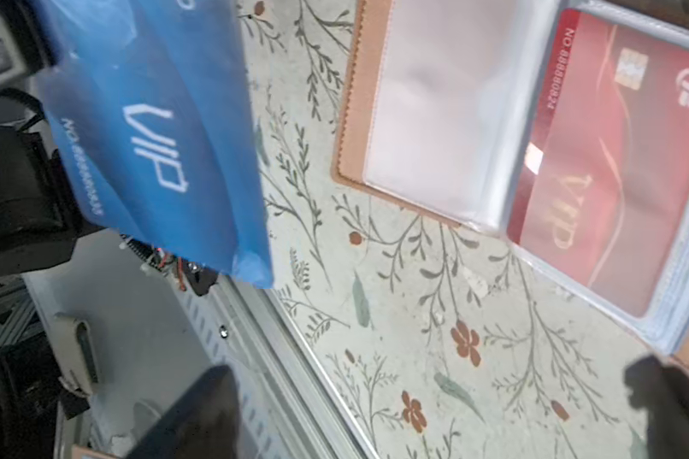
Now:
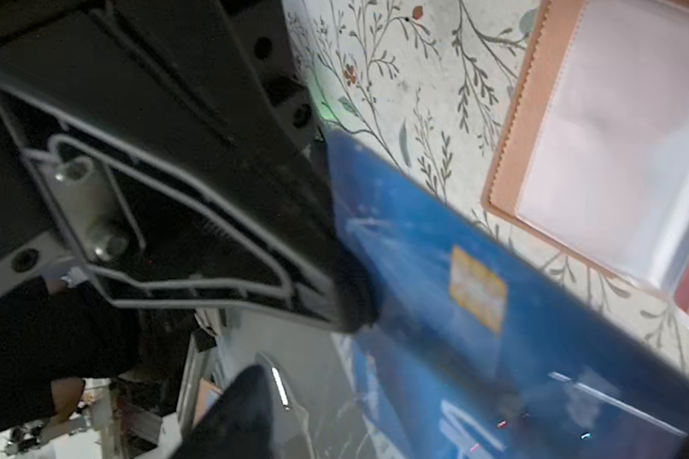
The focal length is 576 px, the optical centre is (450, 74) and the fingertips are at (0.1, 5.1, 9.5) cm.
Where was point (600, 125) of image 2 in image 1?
[428, 83]
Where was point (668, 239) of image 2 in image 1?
[498, 180]
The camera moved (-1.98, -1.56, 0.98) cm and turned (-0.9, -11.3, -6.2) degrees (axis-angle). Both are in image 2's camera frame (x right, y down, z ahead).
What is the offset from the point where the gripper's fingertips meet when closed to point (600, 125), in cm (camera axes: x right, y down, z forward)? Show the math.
In image 1: (428, 83)
Lens distortion: small
Without the rotation = (428, 83) rotated by (0.9, 11.3, 6.2) degrees = (542, 78)
Disparity in x = 542 − 600 = -58 px
Pixels from centre = 542 − 450 = 92 px
Depth = (focal length × move right − pixels from centre × move ahead) ÷ disparity = (576 × (-1.98) − 92 × 0.98) ÷ (-58) = (-1140.48 − 90.16) ÷ (-58) = -1230.64 ÷ (-58) = 21.2 cm
Right of the camera = (x − centre x) × depth ÷ focal length = (600 − 450) × 21.2 ÷ 576 = 5.5 cm
Down from the camera = (y − centre y) × depth ÷ focal length = (125 − 74) × 21.2 ÷ 576 = 1.9 cm
Offset = (right, down, depth) − fingertips = (5.5, 1.9, 21.2) − (0.1, 5.1, 9.5) = (5.4, -3.2, 11.7) cm
Between the fingers? no
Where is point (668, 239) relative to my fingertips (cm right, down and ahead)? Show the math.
In image 1: (498, 180)
Lens distortion: small
Without the rotation = (498, 180) rotated by (0.9, 11.3, 6.2) degrees = (603, 185)
Disparity in x = 603 − 668 = -65 px
Pixels from centre = 603 − 450 = 153 px
Depth = (focal length × move right − pixels from centre × move ahead) ÷ disparity = (576 × (-1.98) − 153 × 0.98) ÷ (-65) = (-1140.48 − 149.94) ÷ (-65) = -1290.42 ÷ (-65) = 19.9 cm
Right of the camera ≈ 7.6 cm
Down from the camera ≈ 5.3 cm
Offset = (right, down, depth) − fingertips = (7.6, 5.3, 19.9) − (0.1, 5.1, 9.5) = (7.5, 0.2, 10.4) cm
Between the fingers? no
